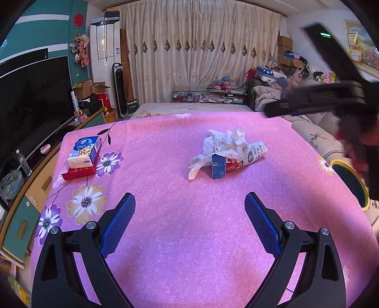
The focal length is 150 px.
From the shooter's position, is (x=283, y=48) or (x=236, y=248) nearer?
(x=236, y=248)

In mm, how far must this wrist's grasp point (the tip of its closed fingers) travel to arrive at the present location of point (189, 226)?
54

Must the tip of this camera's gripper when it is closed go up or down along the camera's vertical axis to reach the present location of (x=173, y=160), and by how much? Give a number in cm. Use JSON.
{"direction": "up", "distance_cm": 2.7}

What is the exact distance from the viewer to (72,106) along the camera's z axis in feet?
4.396

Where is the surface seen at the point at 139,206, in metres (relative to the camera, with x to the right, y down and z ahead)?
(-0.065, 0.066, 0.176)

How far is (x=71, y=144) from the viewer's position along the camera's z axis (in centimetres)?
27.0

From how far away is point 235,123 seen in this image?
35.1cm

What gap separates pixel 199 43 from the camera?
2.075m

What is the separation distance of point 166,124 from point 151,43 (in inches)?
104.71

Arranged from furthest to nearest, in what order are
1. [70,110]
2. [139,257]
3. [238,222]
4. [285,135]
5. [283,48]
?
[283,48], [70,110], [285,135], [238,222], [139,257]

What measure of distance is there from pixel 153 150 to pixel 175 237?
173mm

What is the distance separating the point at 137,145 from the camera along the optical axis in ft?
0.939

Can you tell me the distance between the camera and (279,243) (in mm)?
55

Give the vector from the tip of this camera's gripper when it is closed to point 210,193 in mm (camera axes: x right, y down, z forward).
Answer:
(32, 17, 66)

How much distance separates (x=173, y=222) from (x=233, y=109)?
224.1 cm

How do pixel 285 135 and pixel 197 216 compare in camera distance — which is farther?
pixel 285 135

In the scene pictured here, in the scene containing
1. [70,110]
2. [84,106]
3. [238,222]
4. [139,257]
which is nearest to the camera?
[139,257]

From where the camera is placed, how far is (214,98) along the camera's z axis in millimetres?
2338

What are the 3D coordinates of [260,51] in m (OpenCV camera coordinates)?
(1.398, -2.021, 2.022)

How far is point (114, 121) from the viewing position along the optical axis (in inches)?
81.04

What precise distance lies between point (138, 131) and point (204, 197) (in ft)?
0.712

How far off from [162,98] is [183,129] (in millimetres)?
2620

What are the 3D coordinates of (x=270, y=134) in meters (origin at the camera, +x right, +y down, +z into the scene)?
(0.213, -0.055, 0.329)

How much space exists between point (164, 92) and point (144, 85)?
1.405ft

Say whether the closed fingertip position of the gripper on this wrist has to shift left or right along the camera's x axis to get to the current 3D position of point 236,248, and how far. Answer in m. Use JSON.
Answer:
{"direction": "right", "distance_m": 0.054}

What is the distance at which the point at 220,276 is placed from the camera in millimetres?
107

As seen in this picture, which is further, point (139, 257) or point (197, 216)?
point (197, 216)
